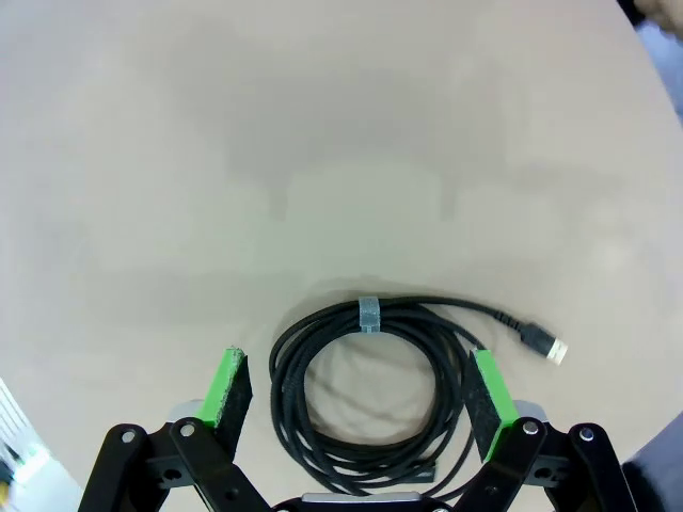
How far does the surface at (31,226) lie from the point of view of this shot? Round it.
22 cm.

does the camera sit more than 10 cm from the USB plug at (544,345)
Yes.

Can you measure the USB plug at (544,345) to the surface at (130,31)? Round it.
34 cm.

